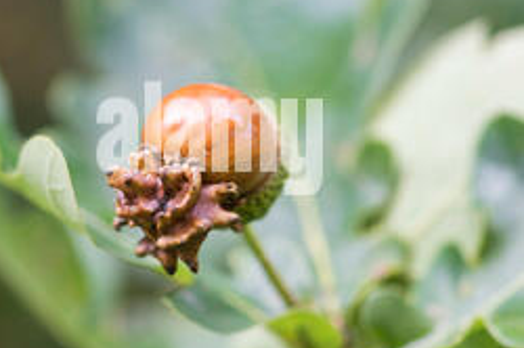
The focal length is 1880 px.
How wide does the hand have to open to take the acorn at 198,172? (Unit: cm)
It's about 1.8 cm across.
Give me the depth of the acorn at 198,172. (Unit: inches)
It's roughly 9.4 in from the lens.
